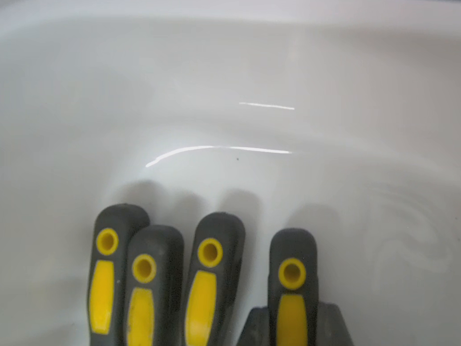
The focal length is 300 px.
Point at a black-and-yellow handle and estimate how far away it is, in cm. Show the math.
Pixel: (219, 237)
Edge pixels: (182, 304), (231, 313)
Size in the image = √((231 − 182)² + (313 − 304)²) = 50 px
True size ≈ 1.6 cm
Depth = focal length × true size / size in the image = 300 × 1.6 / 50 = 9.6 cm
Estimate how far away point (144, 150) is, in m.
0.108
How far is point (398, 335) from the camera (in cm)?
10.0
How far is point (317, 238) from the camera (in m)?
0.108
